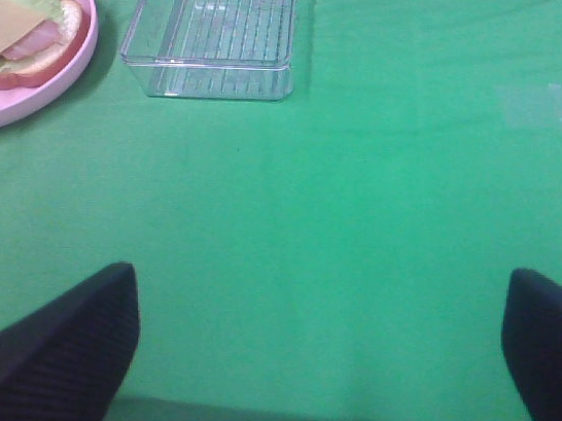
(1) How far would my fingertips travel in a straight line to get to the bread at [31, 71]? A rough figure will do. Use a full sentence.
Solution: The Euclidean distance from the gripper fingertips to the bread at [31, 71] is 16 inches.
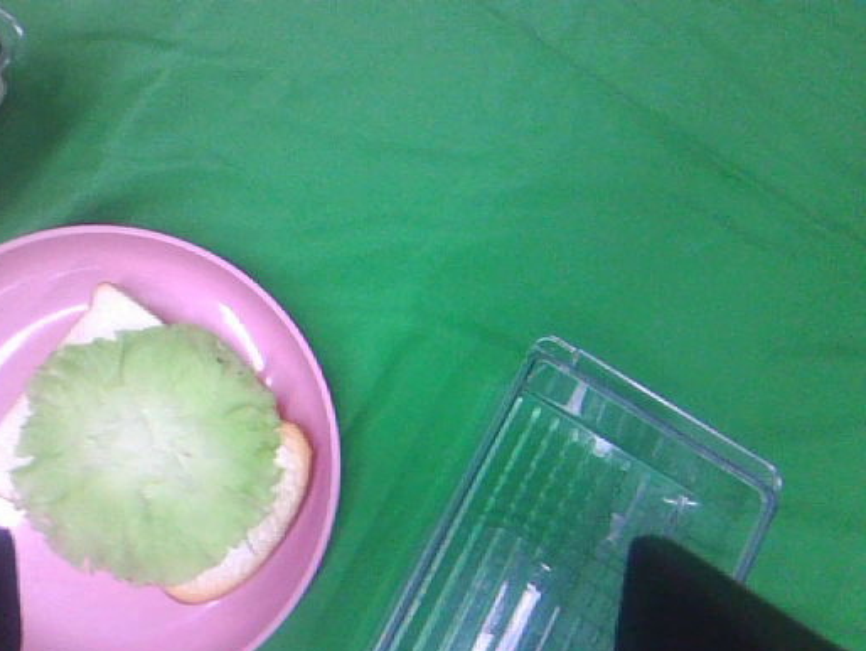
(2) How far would my fingertips travel in a straight line to get to the bread at [112, 312]? A rough figure will do. Use a full sentence.
Solution: The Euclidean distance from the gripper fingertips to the bread at [112, 312] is 11 inches.
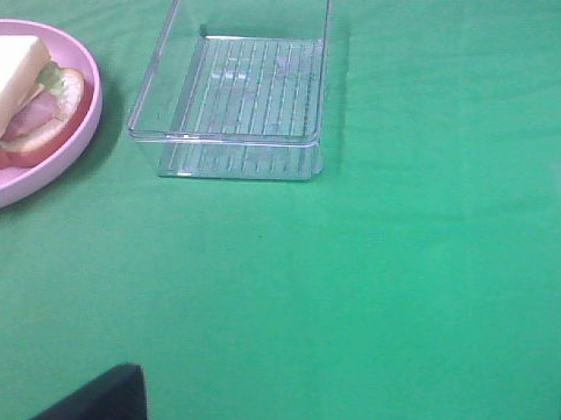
(3) How far would my fingertips travel in a straight line to get to the bacon at [41, 109]? A rough figure will do. Use a full sentence.
Solution: The Euclidean distance from the gripper fingertips to the bacon at [41, 109] is 16 inches.
